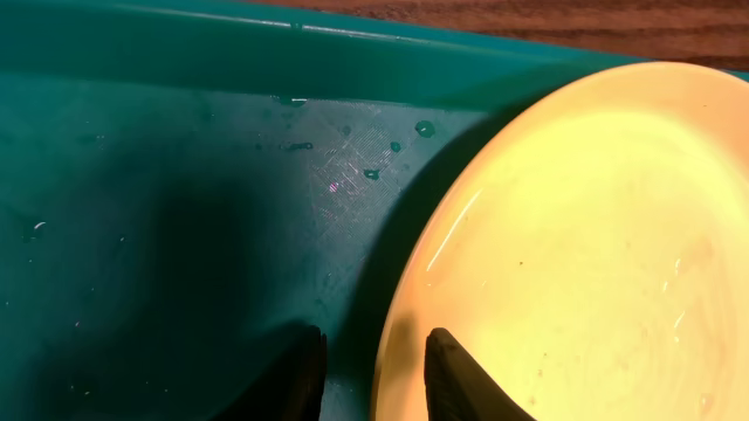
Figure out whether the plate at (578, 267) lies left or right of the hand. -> Right
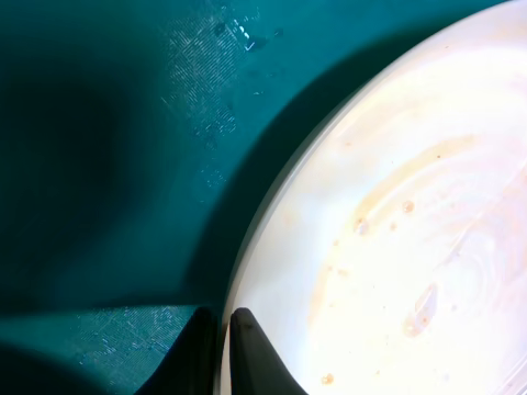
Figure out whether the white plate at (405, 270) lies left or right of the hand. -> Right
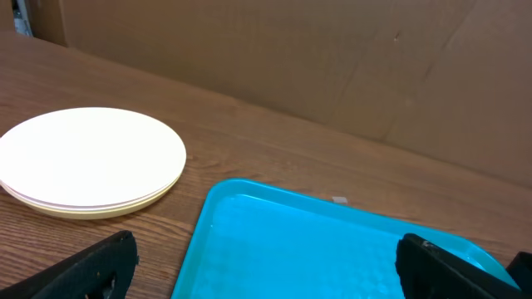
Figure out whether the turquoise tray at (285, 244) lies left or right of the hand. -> Right
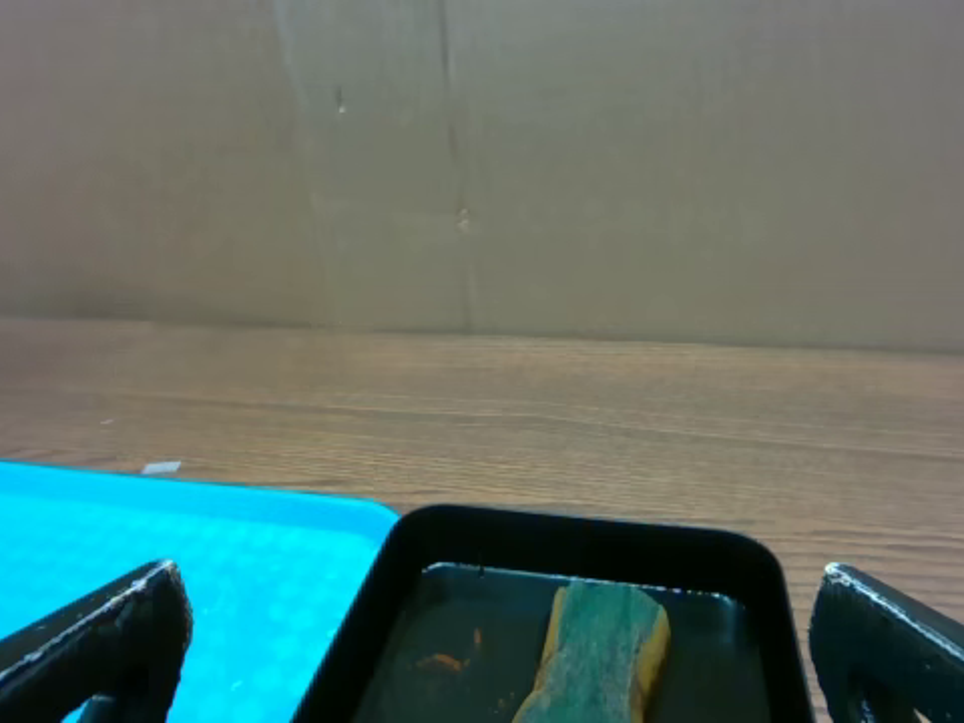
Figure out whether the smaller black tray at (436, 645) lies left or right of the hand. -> Left
